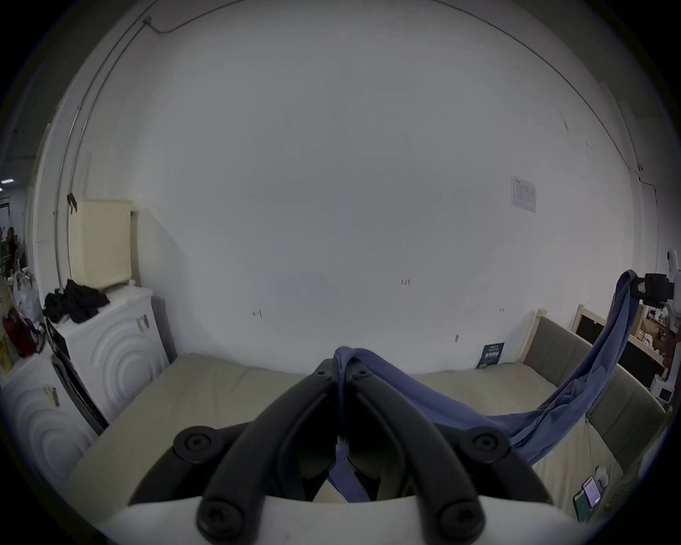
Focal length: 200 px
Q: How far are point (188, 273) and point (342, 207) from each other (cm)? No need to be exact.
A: 81
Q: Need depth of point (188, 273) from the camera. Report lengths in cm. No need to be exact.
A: 82
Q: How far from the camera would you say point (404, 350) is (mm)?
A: 886
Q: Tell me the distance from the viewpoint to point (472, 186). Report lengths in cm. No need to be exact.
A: 73
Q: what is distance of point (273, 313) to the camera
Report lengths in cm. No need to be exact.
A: 85
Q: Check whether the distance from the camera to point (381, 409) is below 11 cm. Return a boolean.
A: true
